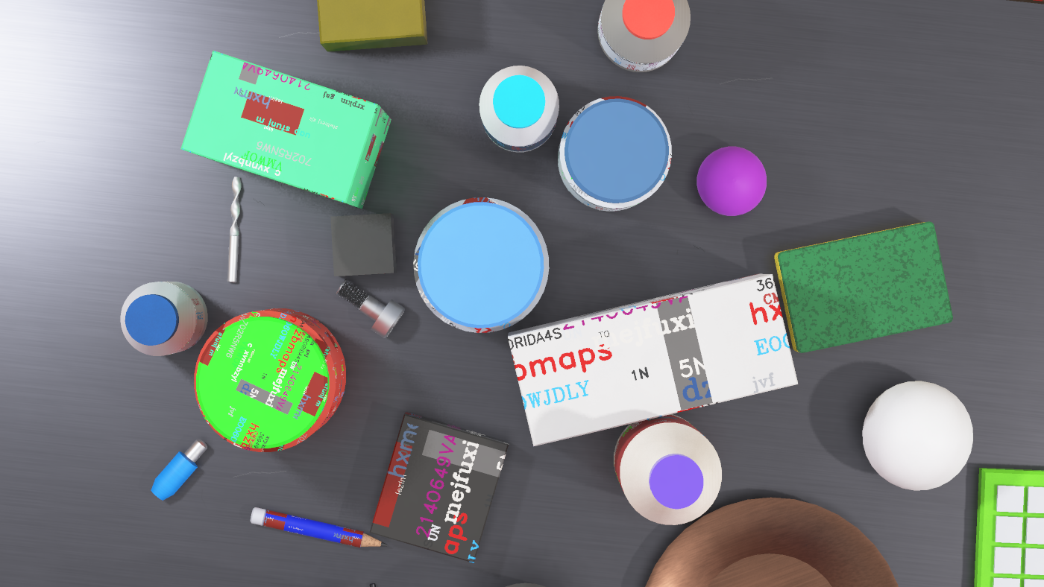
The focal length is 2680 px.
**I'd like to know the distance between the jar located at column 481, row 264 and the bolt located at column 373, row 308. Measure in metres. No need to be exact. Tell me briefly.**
~0.1 meters

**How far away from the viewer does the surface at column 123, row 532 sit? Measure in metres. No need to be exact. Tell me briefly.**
About 1.7 meters.

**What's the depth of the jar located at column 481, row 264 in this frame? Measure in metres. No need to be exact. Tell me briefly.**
About 1.6 meters.

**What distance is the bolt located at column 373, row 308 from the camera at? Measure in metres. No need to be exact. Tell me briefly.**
The bolt located at column 373, row 308 sits about 1.6 meters away.

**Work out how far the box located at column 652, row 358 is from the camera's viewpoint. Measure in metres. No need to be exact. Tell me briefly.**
Close to 1.6 meters.

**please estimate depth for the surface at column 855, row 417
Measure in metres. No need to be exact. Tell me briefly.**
1.7 meters.

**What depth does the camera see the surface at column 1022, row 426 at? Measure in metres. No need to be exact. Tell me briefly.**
Approximately 1.7 meters.

